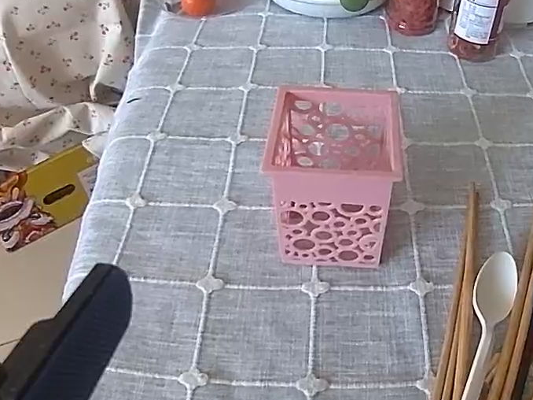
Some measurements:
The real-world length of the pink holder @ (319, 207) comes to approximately 4.6 inches.
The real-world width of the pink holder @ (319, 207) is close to 2.8 inches.
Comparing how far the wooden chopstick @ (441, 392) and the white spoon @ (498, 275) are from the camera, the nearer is the wooden chopstick.
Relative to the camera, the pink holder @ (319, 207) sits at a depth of 11.0 inches.
